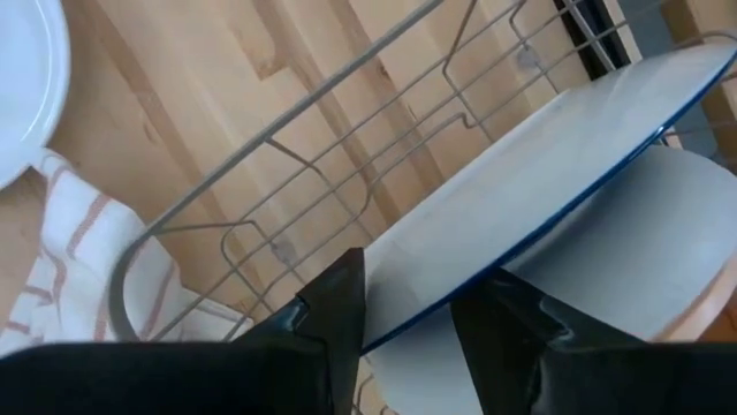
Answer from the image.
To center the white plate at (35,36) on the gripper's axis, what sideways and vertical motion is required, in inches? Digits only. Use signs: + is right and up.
(-9.9, 3.0)
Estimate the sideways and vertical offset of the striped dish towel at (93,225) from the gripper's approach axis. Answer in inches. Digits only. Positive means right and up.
(-6.5, -1.1)
